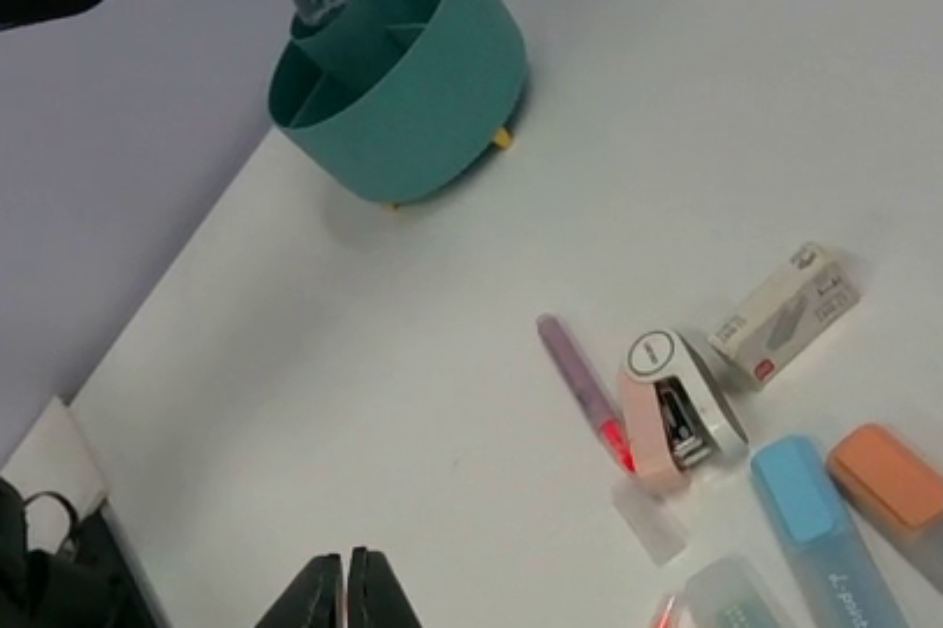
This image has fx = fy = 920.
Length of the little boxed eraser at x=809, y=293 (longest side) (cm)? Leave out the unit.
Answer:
5.5
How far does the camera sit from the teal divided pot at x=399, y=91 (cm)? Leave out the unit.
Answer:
49.5
